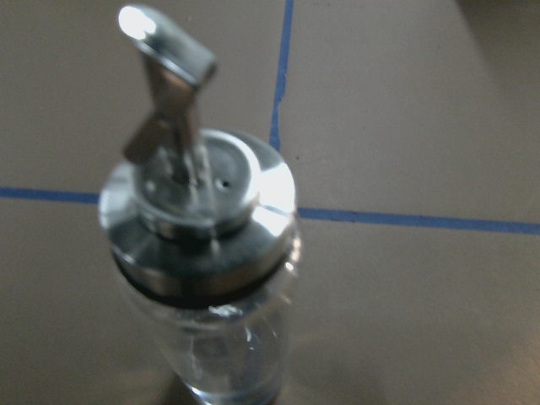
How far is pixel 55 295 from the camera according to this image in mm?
255

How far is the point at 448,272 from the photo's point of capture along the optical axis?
275 mm

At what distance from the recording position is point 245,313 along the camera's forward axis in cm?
11.0

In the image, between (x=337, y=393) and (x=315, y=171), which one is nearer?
(x=337, y=393)

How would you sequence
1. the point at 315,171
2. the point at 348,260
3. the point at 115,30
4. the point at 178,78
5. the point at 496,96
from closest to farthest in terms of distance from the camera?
1. the point at 178,78
2. the point at 348,260
3. the point at 315,171
4. the point at 496,96
5. the point at 115,30

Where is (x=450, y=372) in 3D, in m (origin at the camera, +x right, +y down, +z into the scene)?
(0.109, 0.104, 0.235)

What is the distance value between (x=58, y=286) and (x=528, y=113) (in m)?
0.432

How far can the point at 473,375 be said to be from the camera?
23.5 cm

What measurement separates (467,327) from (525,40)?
0.378 m

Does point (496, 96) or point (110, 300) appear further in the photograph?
point (496, 96)

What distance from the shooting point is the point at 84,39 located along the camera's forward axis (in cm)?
42.7

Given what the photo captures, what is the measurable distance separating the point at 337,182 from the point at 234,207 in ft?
0.759

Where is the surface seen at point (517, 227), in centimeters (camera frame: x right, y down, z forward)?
(18.9, 2.0, 29.9)

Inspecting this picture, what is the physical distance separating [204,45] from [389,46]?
0.205m

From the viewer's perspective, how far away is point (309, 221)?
0.973 feet

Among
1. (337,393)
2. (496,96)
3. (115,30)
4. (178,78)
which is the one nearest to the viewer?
(178,78)

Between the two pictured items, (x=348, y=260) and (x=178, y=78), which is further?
(x=348, y=260)

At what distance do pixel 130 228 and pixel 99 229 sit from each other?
20.9 cm

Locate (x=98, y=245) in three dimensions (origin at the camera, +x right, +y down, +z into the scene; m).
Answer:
(-0.123, 0.031, 0.278)

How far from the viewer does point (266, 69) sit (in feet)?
1.327

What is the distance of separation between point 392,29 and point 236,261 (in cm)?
44.6

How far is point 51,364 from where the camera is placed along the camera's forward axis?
0.757 feet

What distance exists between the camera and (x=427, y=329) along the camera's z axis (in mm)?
251
